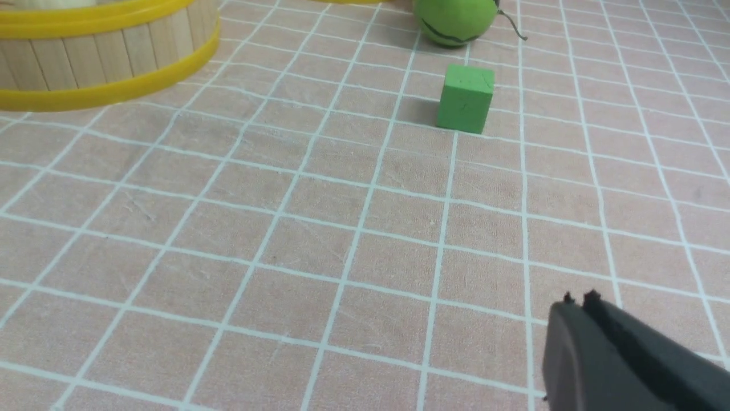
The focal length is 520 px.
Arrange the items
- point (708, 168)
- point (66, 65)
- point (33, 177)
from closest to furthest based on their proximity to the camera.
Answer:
point (33, 177) < point (66, 65) < point (708, 168)

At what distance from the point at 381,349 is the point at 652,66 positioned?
406mm

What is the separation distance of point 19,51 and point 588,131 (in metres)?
0.392

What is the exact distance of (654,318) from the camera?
269 mm

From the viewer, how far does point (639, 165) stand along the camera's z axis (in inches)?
14.45

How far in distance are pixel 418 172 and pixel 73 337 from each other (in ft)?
0.698

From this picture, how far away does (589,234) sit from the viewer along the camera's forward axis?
1.018ft

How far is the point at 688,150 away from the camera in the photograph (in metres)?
0.386

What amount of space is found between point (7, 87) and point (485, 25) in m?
0.368

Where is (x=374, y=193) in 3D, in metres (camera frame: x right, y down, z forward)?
(-0.001, -0.013, 0.322)

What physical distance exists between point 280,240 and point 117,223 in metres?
0.091

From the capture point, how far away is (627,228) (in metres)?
0.317

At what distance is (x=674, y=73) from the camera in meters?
0.478

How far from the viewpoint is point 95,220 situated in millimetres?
288

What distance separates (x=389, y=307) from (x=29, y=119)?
0.278 meters

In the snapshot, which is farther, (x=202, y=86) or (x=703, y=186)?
(x=202, y=86)

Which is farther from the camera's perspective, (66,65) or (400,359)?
(66,65)

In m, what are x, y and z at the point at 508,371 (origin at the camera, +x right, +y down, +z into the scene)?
(0.061, 0.072, 0.239)

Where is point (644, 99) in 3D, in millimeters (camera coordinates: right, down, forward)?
(225, -97, 436)

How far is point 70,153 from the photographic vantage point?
0.326 metres

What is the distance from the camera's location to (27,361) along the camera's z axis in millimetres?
224

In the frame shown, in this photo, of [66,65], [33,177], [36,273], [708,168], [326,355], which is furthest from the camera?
[708,168]

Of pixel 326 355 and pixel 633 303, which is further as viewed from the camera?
pixel 633 303
